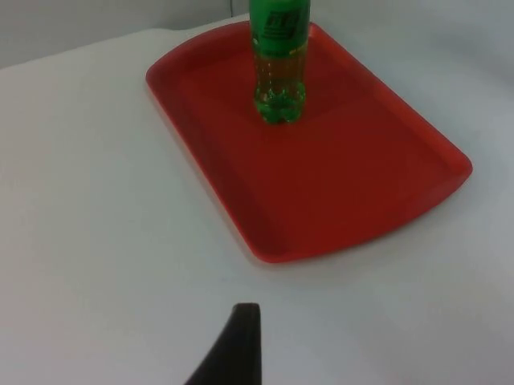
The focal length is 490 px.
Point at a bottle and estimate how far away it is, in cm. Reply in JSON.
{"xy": [279, 65], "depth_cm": 52.2}
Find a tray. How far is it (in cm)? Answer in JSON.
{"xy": [377, 193], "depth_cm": 51.1}
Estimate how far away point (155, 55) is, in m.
0.686
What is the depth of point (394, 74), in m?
0.646
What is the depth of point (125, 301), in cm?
43.9
